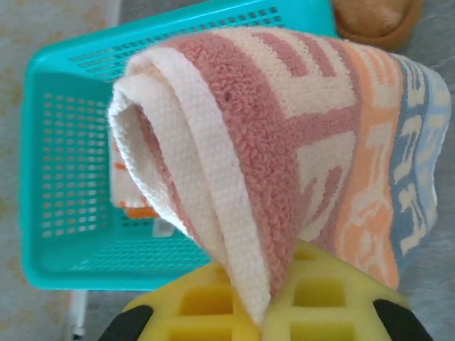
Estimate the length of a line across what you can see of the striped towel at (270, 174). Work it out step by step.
Real size ≈ 6.4 cm
Edge pixels: (251, 319), (290, 30)
Size in the image = sqrt((290 - 251)^2 + (319 - 30)^2) = 292 px
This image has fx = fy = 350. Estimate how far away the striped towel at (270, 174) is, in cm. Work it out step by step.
Distance = focal length * real size / size in the image = 350 * 6.4 / 292 = 7.7 cm
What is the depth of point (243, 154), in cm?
6.5
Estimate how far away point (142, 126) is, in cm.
7.2
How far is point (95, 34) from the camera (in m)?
0.374
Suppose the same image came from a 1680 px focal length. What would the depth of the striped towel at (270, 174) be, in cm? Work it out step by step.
Distance = focal length * real size / size in the image = 1680 * 6.4 / 292 = 36.8 cm
